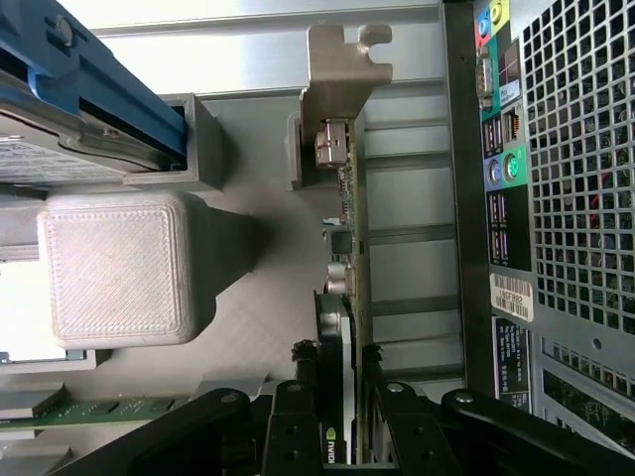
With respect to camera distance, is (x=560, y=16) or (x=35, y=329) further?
(x=35, y=329)

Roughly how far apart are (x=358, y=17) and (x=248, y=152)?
0.09 m

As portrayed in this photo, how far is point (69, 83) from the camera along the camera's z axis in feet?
0.29

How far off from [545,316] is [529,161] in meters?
0.06

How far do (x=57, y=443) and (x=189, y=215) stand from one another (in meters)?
0.21

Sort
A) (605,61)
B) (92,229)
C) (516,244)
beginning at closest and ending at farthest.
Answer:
(92,229), (605,61), (516,244)

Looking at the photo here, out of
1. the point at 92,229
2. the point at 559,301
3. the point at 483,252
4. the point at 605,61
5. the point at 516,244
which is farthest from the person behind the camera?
the point at 483,252

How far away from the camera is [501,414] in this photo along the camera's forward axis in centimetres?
9.4

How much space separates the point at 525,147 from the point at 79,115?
0.16 meters

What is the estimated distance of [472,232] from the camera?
199 mm

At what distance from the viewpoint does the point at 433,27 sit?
0.21 meters

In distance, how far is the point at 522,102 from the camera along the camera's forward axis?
0.529 feet

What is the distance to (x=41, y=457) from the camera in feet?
0.68

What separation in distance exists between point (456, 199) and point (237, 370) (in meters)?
0.15

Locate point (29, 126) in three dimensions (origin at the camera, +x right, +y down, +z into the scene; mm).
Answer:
(-71, -29, 96)

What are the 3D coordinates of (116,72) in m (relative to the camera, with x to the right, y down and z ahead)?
(-0.056, -0.048, 0.109)

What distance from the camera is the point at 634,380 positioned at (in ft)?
0.38

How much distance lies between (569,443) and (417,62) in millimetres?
190

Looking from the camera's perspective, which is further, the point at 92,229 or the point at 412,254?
the point at 412,254

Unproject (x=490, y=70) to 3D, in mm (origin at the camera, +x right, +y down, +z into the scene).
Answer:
(82, -81, 183)

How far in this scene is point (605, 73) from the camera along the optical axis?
118 millimetres

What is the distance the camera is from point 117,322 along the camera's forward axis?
69 mm

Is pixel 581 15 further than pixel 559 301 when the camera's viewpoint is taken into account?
No
